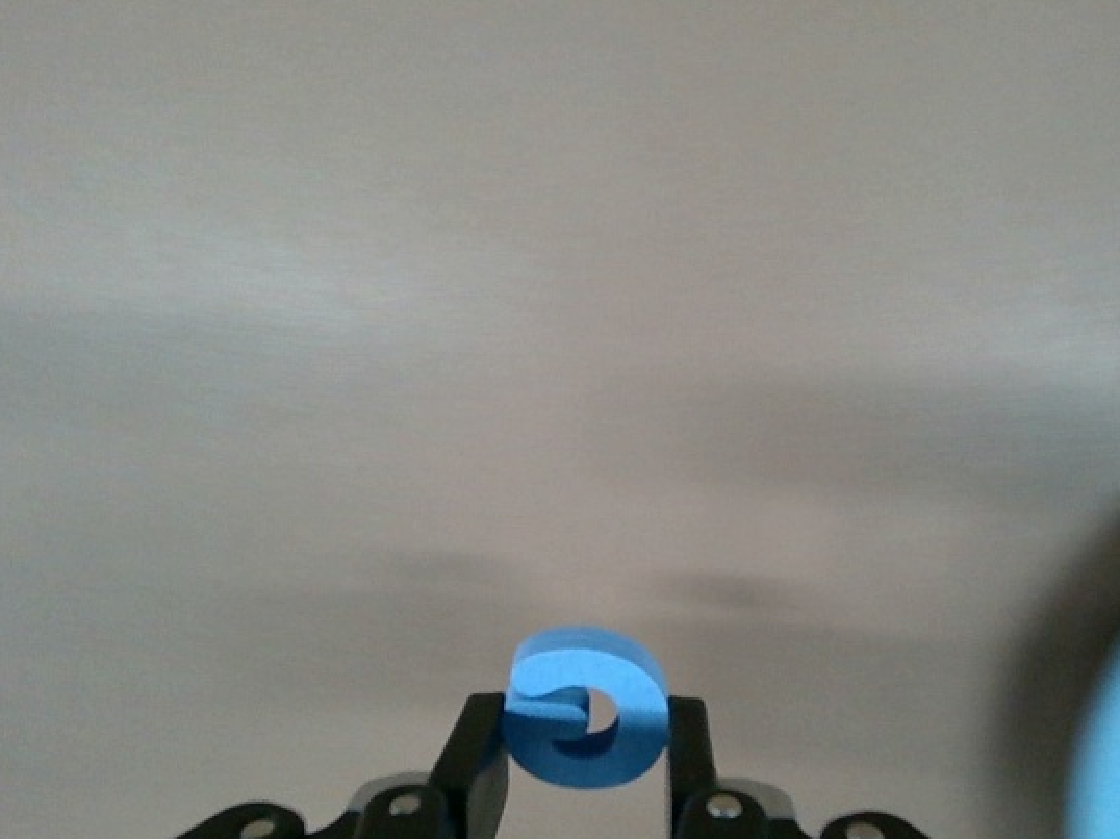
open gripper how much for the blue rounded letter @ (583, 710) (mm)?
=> About 30 mm across.
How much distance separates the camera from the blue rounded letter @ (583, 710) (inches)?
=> Looks like 5.8 in.
